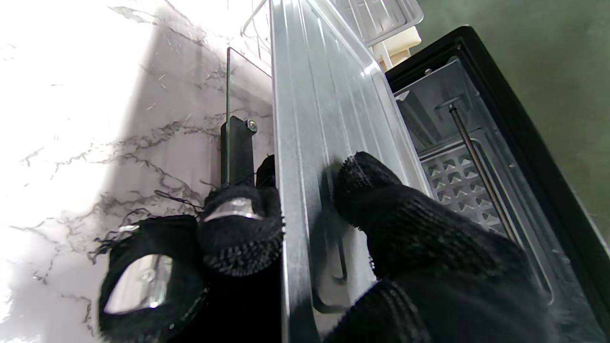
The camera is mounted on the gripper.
[request] the depth at the spot at 221,26?
a: 275 millimetres
b: 165 millimetres
[reply] a
[request] Camera distance of the spot at 45,111?
a: 129 millimetres
b: 66 millimetres
[reply] a
[request] What distance is the spot at 161,23 from the camera at?
a: 47 millimetres
b: 212 millimetres
c: 22 millimetres
d: 100 millimetres
[reply] b
[request] how far is it the spot at 403,75 to the spot at 161,23
a: 157 millimetres
b: 229 millimetres
[reply] b
